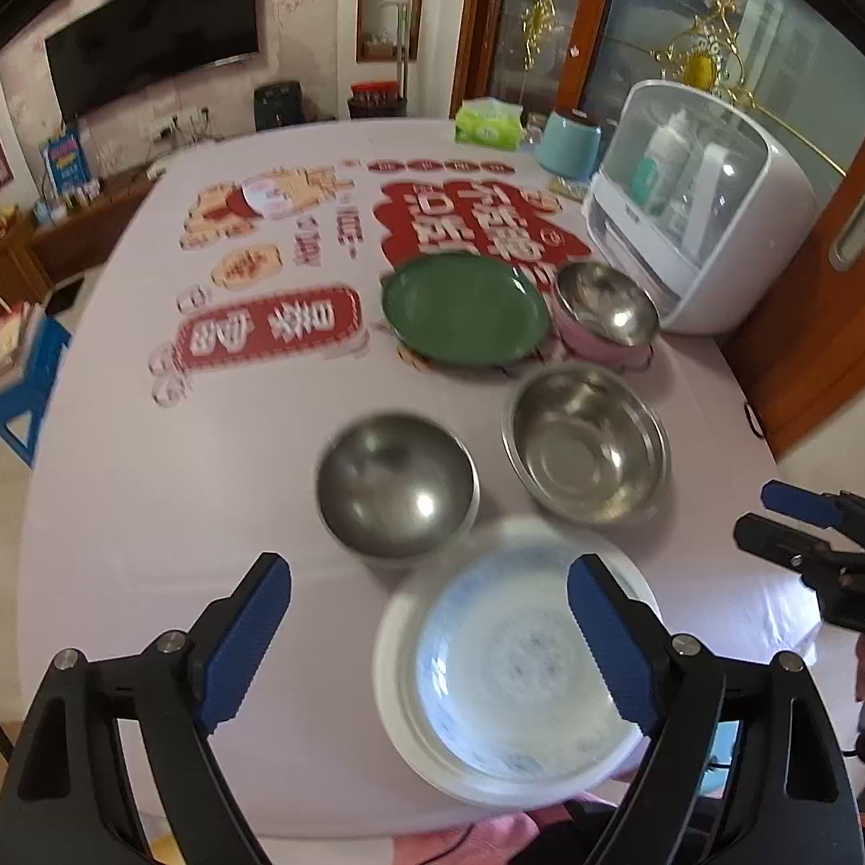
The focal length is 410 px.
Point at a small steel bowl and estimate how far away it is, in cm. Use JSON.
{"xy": [398, 490], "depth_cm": 29.8}
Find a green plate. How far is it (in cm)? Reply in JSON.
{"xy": [464, 310], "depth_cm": 41.5}
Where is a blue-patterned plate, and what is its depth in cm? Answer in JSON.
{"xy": [514, 666], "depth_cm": 27.1}
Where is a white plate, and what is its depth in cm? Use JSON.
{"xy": [401, 699], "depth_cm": 25.2}
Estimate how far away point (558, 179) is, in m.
0.606
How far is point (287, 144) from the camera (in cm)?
62.9
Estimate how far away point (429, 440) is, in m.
0.297
